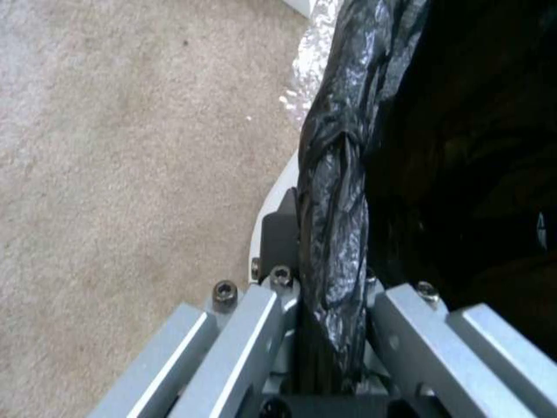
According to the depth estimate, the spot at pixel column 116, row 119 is 318 millimeters from the camera.
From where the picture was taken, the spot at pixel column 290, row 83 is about 380 millimeters away.
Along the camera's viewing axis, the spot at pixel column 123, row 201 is 311 millimeters out.
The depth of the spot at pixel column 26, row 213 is 286 millimeters.
